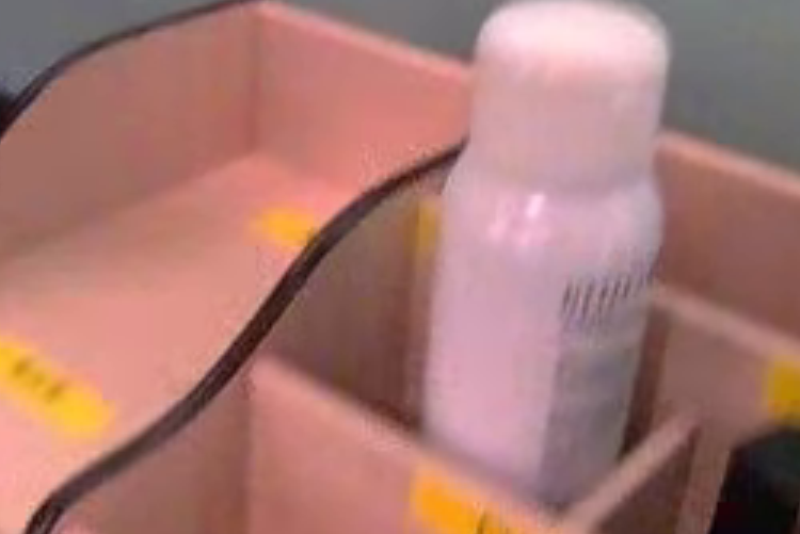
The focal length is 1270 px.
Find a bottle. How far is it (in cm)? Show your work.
Position in the image: (552, 206)
Edge pixels: (440, 229), (652, 264)
Apparent size = sqrt((652 - 440)**2 + (264 - 229)**2) = 215 px
True size ~ 4.1 cm
Depth = focal length * true size / apparent size = 1270 * 4.1 / 215 = 24.2 cm
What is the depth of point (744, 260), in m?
0.315
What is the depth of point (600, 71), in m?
0.220
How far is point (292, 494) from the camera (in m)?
0.290
